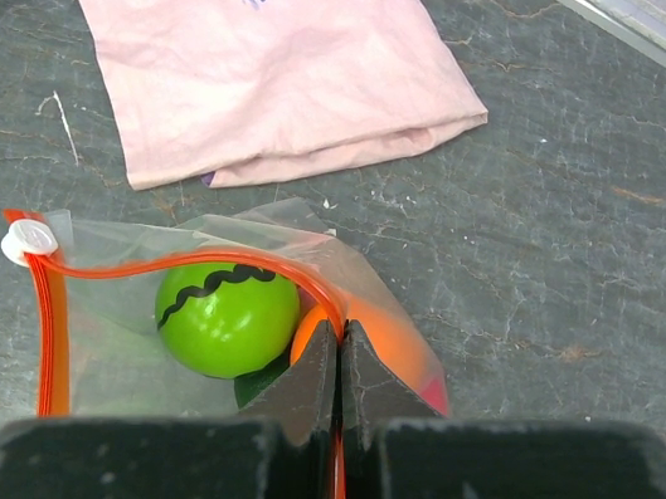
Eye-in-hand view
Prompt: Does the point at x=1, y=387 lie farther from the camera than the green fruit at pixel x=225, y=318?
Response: yes

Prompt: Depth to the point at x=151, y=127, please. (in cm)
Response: 40.5 cm

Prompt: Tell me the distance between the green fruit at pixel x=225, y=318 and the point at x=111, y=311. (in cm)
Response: 15.1 cm

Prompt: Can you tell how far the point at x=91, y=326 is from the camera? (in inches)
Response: 14.3 in

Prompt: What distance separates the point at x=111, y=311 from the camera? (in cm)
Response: 36.9 cm

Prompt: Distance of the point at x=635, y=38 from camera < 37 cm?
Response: no

